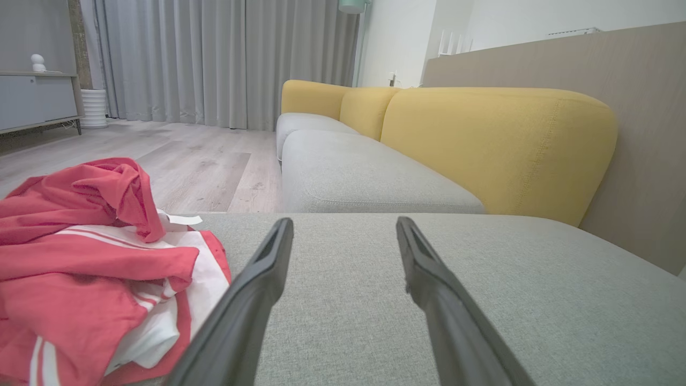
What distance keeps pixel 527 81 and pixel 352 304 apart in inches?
48.19

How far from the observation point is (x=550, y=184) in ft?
2.33

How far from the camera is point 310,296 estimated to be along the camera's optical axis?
0.835ft

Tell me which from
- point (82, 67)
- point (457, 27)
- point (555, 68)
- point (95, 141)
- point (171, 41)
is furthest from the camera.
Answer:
point (171, 41)

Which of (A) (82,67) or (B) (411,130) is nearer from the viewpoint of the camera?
(B) (411,130)

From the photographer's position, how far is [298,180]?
2.527 ft

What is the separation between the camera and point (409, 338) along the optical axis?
22.5 cm

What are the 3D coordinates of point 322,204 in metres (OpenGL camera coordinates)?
(-0.052, 0.001, -0.629)

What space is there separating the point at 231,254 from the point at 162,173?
1.60 metres

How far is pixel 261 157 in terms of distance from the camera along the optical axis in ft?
7.15

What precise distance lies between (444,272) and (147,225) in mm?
254

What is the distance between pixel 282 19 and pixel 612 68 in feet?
10.81

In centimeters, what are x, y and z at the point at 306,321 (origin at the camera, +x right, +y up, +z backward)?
(-3.3, -10.2, -22.7)

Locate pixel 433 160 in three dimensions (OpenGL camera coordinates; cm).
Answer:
(38.1, 18.8, -111.0)

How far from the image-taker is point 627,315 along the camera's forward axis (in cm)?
29.1

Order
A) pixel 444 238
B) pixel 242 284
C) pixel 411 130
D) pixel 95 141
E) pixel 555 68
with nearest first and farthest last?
pixel 242 284 → pixel 444 238 → pixel 555 68 → pixel 411 130 → pixel 95 141

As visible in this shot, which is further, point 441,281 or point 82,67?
point 82,67

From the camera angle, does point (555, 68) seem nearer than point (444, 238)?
No

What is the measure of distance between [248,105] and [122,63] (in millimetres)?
1395

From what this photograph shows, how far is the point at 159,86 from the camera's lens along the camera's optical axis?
9.932ft

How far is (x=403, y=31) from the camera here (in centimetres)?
210.1

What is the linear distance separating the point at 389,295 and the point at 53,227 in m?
0.30

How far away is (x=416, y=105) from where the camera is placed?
1.30 m
